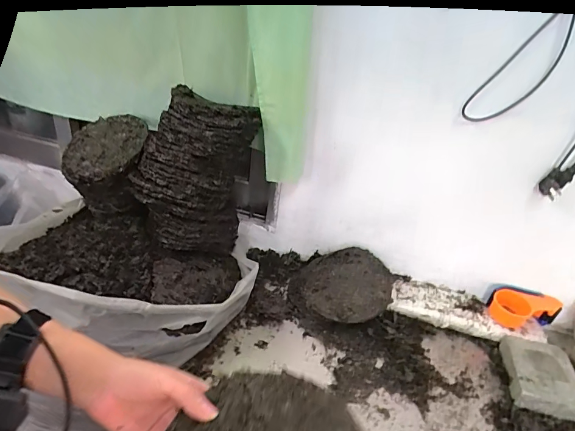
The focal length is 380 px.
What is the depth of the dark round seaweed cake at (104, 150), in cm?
87.2
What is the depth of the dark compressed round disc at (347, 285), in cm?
88.3
